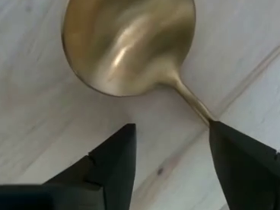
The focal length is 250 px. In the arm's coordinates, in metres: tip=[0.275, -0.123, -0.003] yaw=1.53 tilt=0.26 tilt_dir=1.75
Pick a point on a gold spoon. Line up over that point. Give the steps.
Gold spoon: at (128, 24)
Going straight down, the gripper lands at: (164, 122)
Error right in the picture ~ -0.016 m
Error up in the picture ~ 0.045 m
Picture right, in the arm's axes = (cos(yaw), sin(yaw)) = (cos(1.53), sin(1.53)) = (0.041, 0.999)
Picture up, in the arm's axes = (-sin(yaw), cos(yaw)) = (-0.999, 0.041)
Move = error right * picture right + error up * picture up = -0.016 * (0.041, 0.999) + 0.045 * (-0.999, 0.041) = (-0.046, -0.014) m
New position = tip + move = (0.275, -0.123) + (-0.046, -0.014) = (0.229, -0.137) m
Distance to move = sqrt((-0.046)**2 + (-0.014)**2) = 0.048 m
Lined up already (within 0.02 m)? 0.048 >= 0.02, so no
